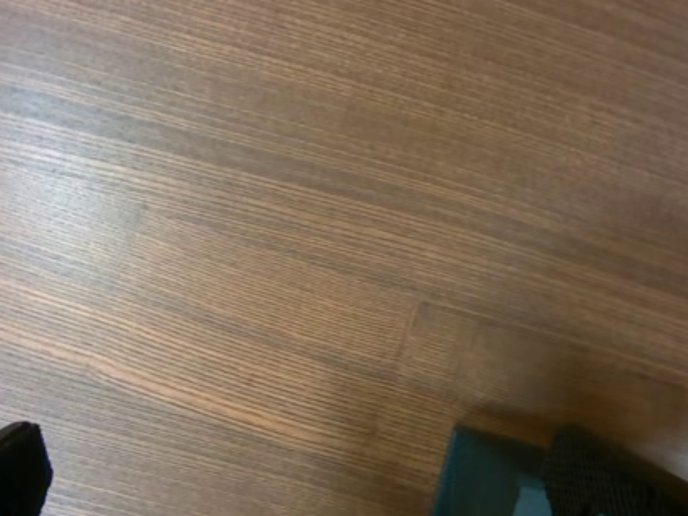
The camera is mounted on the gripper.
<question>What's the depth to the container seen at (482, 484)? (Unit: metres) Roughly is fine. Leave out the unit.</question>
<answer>0.26</answer>
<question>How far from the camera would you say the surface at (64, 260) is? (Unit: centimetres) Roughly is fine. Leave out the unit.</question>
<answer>28</answer>
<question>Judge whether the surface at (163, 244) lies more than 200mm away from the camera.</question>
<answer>Yes</answer>
